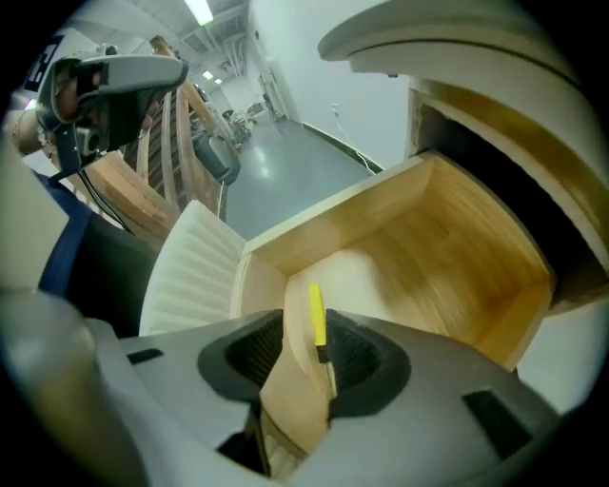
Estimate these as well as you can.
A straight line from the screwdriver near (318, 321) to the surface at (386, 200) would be 185 mm long.
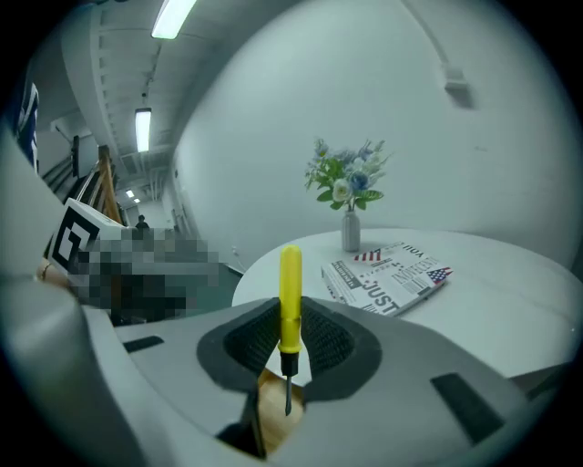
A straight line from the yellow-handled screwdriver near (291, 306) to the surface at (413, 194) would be 602 mm long.
